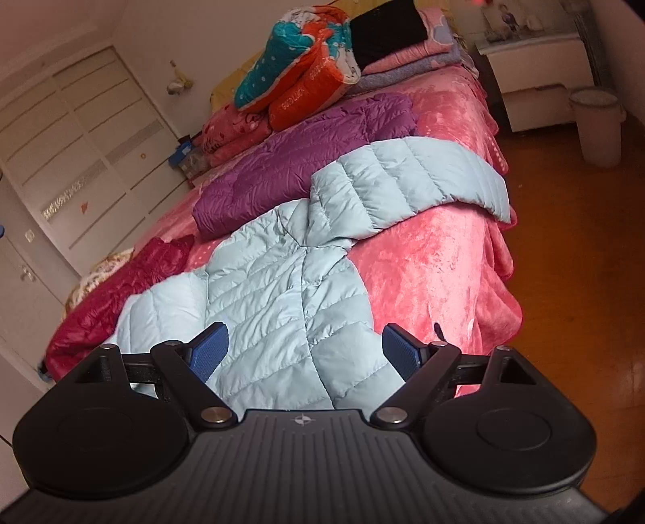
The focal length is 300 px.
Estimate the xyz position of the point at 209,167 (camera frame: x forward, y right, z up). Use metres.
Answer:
(2.393, -0.825, 0.768)

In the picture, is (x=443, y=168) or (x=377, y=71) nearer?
(x=443, y=168)

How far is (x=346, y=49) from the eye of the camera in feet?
3.821

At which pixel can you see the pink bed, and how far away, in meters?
(435,258), 0.310 meters

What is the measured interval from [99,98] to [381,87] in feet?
8.769

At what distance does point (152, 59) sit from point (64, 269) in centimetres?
211.1

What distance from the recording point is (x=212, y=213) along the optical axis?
2.048ft

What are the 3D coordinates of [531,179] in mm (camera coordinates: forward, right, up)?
(875, 846, 297)

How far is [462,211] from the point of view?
0.375m

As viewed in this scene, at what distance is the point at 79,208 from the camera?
2.048 meters

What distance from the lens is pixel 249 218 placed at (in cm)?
59.7

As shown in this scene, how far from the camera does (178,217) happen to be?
1.317 meters

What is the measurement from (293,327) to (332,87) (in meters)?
1.224

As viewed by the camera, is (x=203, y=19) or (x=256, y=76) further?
(x=203, y=19)

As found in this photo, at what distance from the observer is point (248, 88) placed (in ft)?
4.530

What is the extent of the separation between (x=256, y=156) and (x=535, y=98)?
1217 millimetres

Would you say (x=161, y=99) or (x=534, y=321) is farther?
(x=161, y=99)

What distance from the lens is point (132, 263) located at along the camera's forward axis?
2.187 feet
